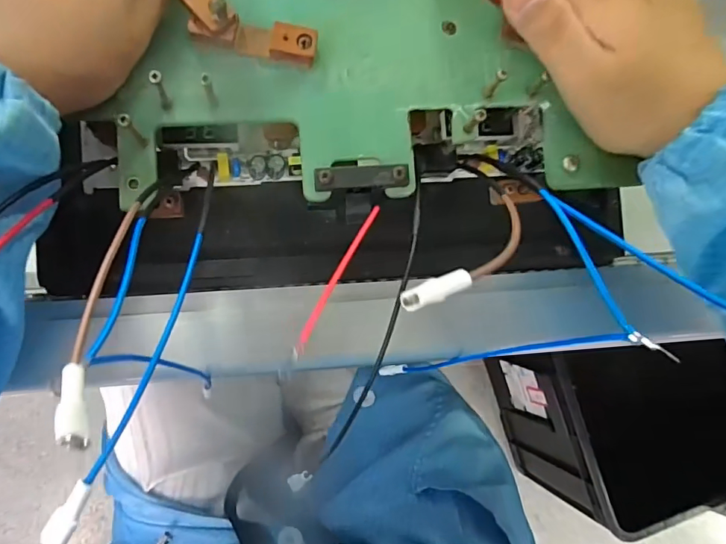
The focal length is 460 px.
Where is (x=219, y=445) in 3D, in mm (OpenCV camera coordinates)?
(-127, 153, 381)

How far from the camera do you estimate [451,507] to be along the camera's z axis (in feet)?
1.23

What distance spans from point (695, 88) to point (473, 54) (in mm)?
94

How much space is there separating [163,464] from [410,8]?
0.37 m

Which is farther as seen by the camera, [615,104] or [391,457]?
[391,457]

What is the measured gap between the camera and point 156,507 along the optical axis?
0.36m

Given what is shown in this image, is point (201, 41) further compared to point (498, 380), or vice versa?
point (498, 380)

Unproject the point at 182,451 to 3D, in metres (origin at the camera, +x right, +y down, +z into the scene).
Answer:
(-0.156, 0.154, 0.368)

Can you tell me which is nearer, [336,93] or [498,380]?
[336,93]

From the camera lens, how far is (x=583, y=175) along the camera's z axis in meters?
0.25

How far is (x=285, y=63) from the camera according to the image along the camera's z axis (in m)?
0.23

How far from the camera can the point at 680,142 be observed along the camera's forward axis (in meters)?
0.22

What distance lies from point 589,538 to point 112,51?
1.37 metres

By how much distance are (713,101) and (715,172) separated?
0.03 metres

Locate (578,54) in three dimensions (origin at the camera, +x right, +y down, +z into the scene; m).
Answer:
(0.089, -0.092, 0.218)

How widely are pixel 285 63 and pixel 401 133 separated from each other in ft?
0.22

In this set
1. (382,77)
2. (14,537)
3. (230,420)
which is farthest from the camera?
(14,537)

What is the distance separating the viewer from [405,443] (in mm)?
417

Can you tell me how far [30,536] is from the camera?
0.83 meters

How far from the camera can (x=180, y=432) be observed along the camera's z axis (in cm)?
36.8

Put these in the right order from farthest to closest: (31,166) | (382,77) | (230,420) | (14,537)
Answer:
(14,537) → (230,420) → (382,77) → (31,166)

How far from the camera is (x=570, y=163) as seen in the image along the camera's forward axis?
25.0cm

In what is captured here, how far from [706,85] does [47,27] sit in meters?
0.27
